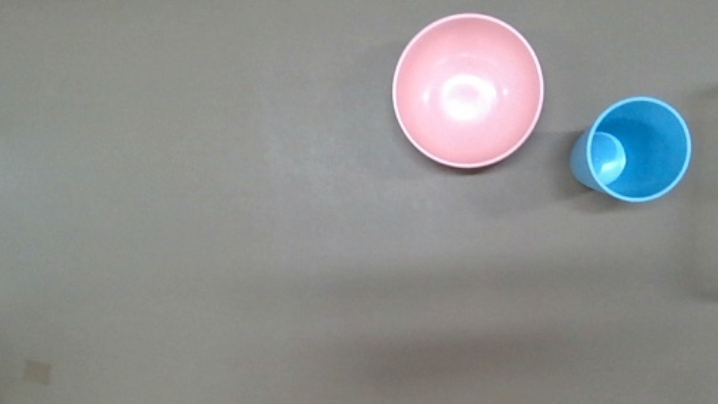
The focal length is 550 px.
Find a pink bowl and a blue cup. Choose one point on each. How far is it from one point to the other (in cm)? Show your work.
Pink bowl: pixel (469, 81), depth ~ 53.3 cm
Blue cup: pixel (630, 157), depth ~ 53.1 cm
Gap in the image plane ~ 17.2 cm
Depth gap = 53.3 - 53.1 = 0.2 cm
Straight-line distance = sqrt(gap in the image plane**2 + depth gap**2) = sqrt(17.2**2 + 0.2**2) = 17.2 cm
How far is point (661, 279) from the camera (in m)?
0.557
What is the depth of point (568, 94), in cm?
54.2
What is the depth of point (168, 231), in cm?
57.5
